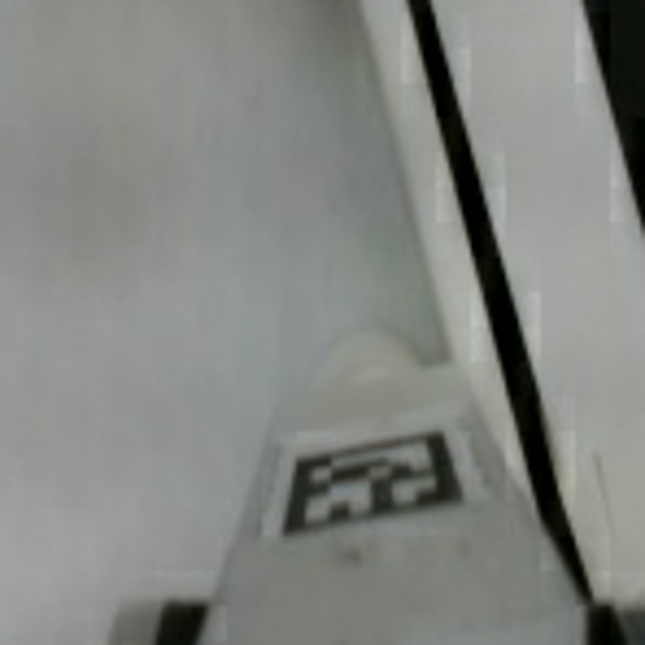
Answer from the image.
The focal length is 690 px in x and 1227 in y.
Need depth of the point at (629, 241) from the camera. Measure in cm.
~10.8 centimetres.

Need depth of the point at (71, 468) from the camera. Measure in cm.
~16.0 centimetres.

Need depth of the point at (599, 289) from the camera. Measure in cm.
~11.0 centimetres.

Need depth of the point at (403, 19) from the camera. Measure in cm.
~11.0 centimetres.

